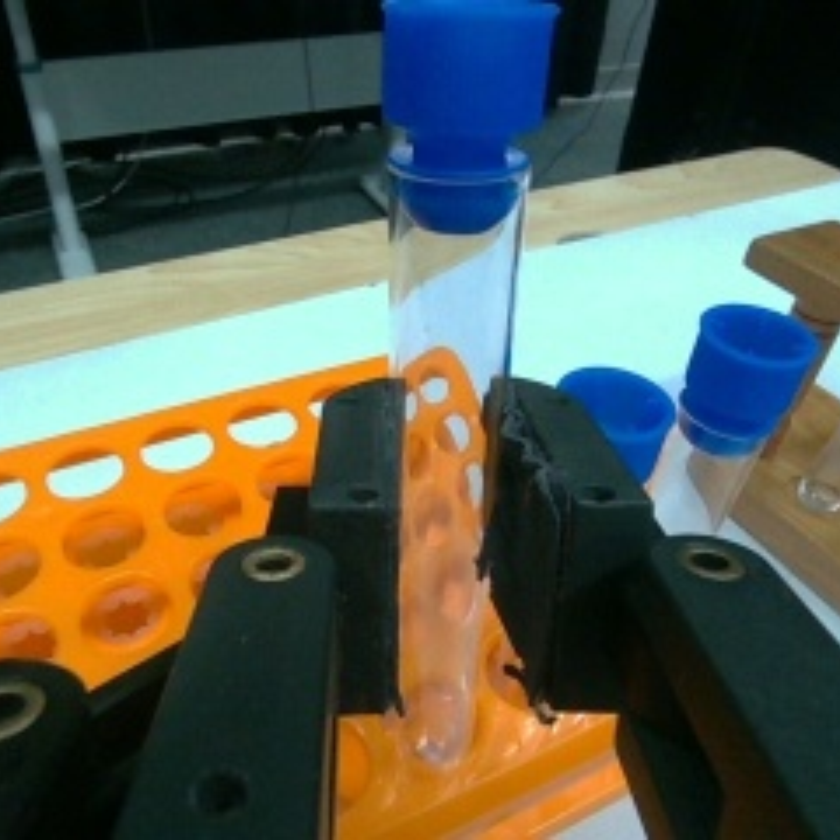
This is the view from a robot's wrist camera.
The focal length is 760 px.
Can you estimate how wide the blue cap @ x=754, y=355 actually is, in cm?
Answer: Looks like 1.4 cm.
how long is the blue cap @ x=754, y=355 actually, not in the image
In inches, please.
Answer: Approximately 0.9 in.
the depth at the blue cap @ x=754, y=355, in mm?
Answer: Maybe 109 mm.
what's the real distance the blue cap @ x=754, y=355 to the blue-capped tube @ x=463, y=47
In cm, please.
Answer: Just about 7.5 cm.
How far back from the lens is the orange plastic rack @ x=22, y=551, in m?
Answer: Looks like 0.167 m.
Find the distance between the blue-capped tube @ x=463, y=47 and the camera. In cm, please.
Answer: Maybe 5.5 cm.
